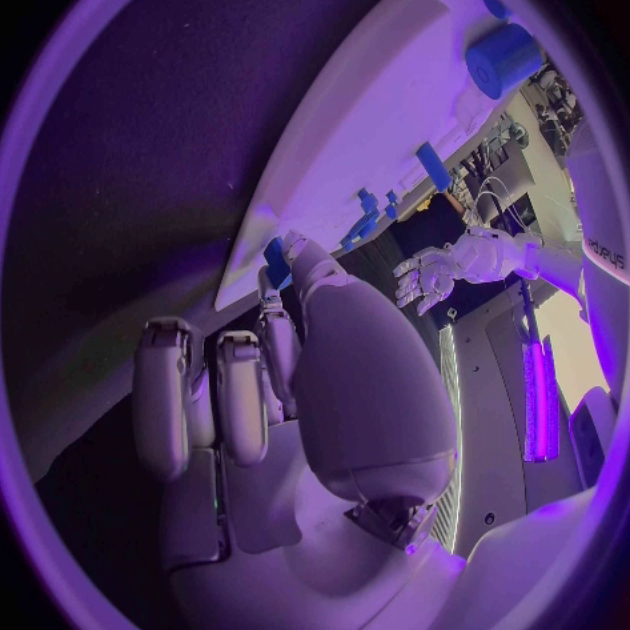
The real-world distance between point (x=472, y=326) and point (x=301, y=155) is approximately 279 centimetres.
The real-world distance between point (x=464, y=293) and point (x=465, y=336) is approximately 58 centimetres.
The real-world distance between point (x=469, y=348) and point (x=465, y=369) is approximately 30 centimetres.
